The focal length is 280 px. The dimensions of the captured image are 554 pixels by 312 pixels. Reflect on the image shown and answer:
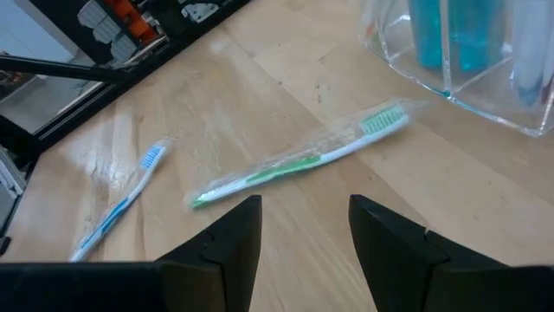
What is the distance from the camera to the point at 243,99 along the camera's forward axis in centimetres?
31.8

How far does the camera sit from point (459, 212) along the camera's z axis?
0.486 ft

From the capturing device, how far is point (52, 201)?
1.246 feet

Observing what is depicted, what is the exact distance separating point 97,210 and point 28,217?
0.161m

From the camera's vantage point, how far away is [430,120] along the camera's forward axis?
0.626 feet

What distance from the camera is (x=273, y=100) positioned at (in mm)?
288

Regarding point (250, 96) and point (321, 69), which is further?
point (250, 96)

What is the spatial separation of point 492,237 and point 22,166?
683 mm

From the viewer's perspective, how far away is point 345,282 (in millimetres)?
152

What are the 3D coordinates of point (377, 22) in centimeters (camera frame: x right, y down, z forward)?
(8.7, -11.8, 24.5)

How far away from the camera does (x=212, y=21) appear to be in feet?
1.700

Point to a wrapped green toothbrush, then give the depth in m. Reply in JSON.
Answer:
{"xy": [298, 160], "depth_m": 0.220}

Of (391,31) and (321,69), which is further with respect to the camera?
(321,69)

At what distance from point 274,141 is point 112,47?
8.578ft

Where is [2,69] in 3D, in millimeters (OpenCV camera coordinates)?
(-442, -140, 444)

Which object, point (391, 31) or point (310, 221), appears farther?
point (391, 31)

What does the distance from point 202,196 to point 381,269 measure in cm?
19.0

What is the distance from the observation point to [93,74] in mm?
493
